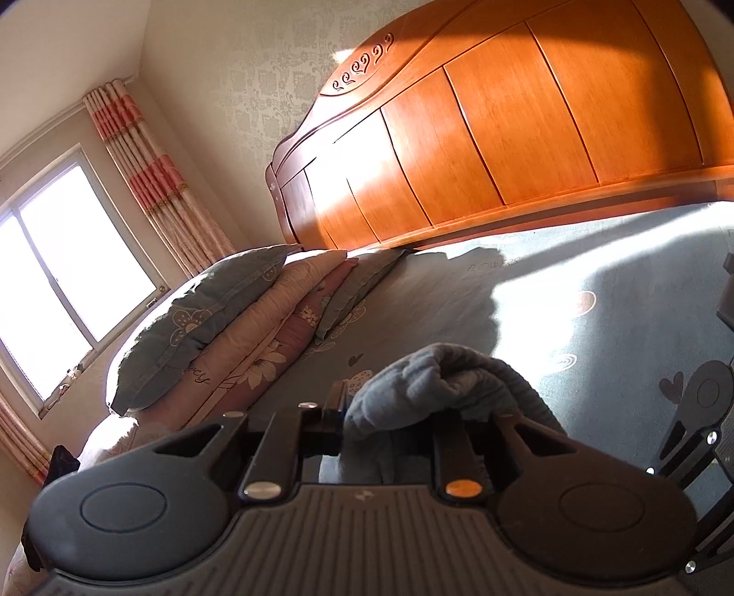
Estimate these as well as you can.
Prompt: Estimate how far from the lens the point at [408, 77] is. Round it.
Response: I'd estimate 30 inches.

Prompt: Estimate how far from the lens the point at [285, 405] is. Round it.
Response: The depth is 30 inches.

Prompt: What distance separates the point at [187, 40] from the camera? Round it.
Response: It's about 51 inches away.

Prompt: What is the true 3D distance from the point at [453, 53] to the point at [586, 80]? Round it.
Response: Around 13 inches, point to point.

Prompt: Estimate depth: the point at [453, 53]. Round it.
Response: I'd say 25 inches.

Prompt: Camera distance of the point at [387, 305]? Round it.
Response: Maybe 35 inches.

